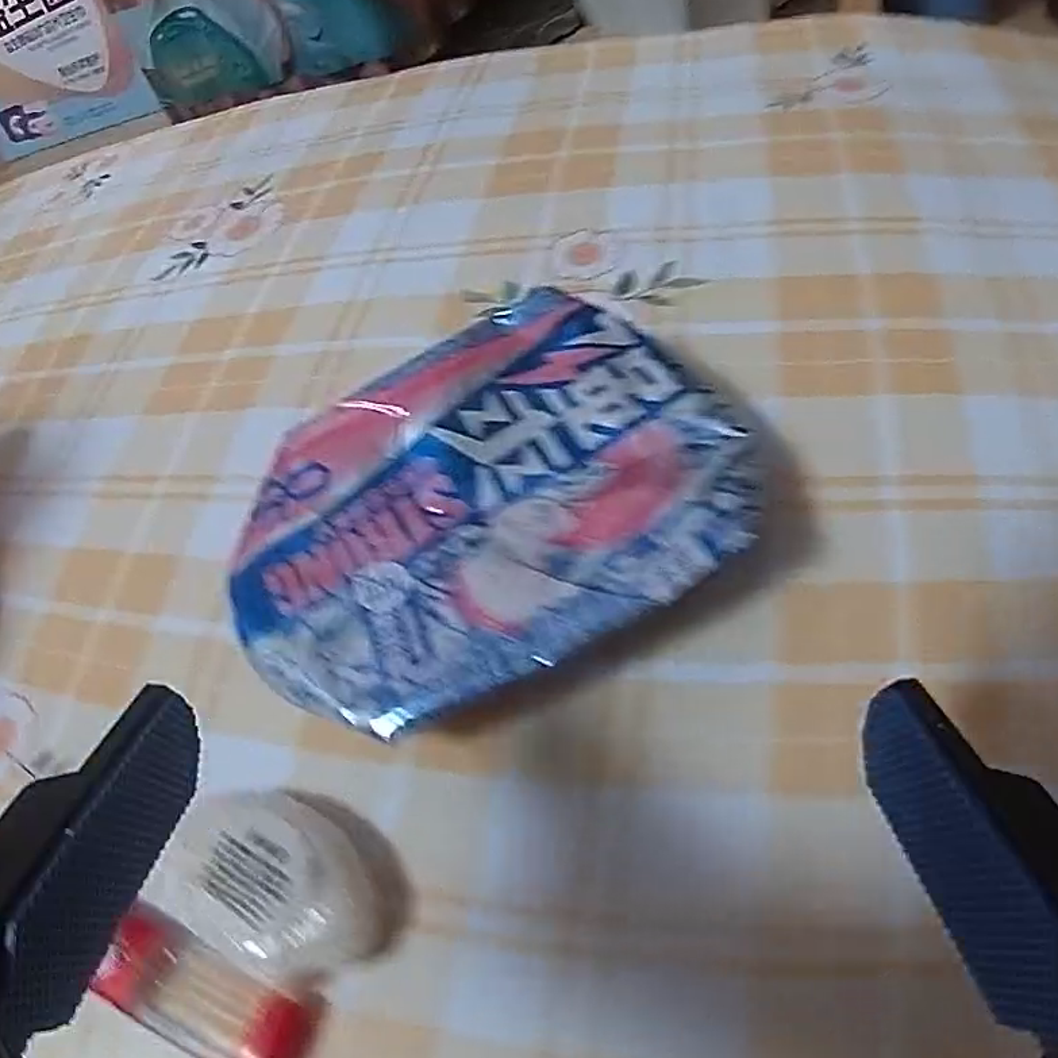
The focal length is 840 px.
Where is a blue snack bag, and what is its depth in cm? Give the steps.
Pixel: (535, 483)
Opposite edges: (246, 650), (704, 386)
Size in pixels = sqrt((704 - 246)**2 + (650 - 386)**2) = 529 px
Actual size ~ 11.7 cm
Depth = focal length * actual size / size in pixels = 840 * 11.7 / 529 = 18.6 cm
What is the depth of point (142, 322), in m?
0.310
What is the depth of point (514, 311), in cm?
20.9
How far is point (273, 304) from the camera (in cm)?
29.1
